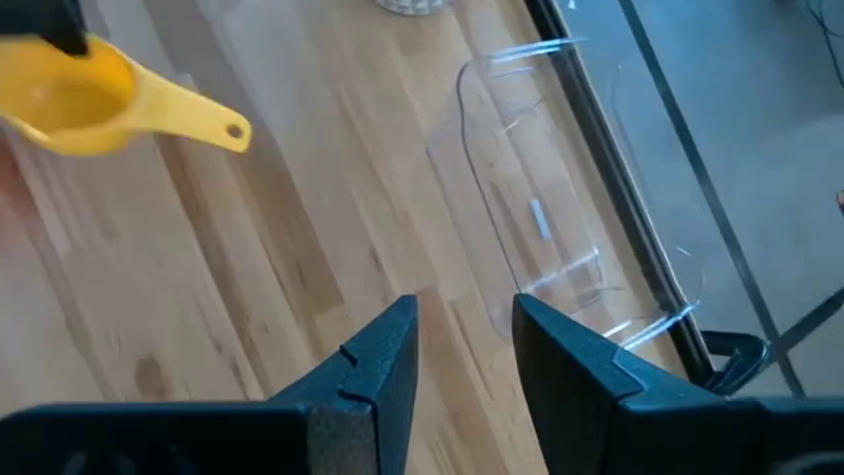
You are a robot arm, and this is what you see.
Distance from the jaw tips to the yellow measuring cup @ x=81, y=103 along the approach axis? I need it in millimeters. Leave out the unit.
178
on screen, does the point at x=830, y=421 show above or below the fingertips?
below
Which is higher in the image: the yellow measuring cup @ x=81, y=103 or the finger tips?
the yellow measuring cup @ x=81, y=103
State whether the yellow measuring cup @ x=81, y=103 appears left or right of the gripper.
left
